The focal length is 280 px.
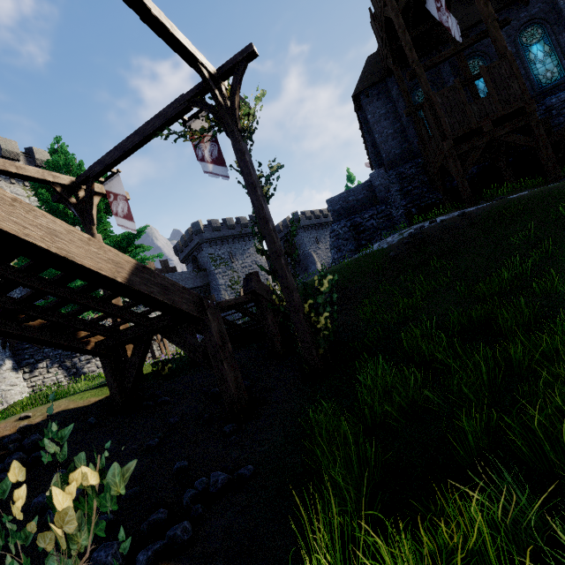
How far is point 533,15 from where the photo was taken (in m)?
16.3

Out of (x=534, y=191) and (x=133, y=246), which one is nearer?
(x=534, y=191)

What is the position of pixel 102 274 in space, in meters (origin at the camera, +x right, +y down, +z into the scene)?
(-2.57, -0.11, 4.05)

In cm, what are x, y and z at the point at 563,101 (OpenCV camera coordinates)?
(1554, -1002, 1561)

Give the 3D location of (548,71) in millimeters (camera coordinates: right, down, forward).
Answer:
(15325, -12123, 16266)

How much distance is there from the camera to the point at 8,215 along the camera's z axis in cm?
325

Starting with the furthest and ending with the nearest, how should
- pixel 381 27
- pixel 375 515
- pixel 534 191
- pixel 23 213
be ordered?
pixel 381 27 > pixel 534 191 > pixel 23 213 > pixel 375 515

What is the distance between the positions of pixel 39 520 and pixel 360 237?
60.8 feet

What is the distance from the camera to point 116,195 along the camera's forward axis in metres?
9.25

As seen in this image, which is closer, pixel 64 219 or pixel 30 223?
pixel 30 223

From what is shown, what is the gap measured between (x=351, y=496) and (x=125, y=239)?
493 inches

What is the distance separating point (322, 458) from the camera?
3.29 m

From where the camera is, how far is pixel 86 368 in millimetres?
25094

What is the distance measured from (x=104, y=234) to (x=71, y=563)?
13446 mm

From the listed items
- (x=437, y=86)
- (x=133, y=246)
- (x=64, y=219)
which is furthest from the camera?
(x=437, y=86)

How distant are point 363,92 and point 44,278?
22.3 m

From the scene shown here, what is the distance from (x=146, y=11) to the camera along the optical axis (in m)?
4.92

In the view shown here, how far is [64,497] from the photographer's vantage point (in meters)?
1.19

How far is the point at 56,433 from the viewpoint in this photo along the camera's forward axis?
119 cm

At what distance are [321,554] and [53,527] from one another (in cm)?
181

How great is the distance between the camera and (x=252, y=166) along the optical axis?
6863 millimetres

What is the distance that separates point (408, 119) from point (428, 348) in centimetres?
1876
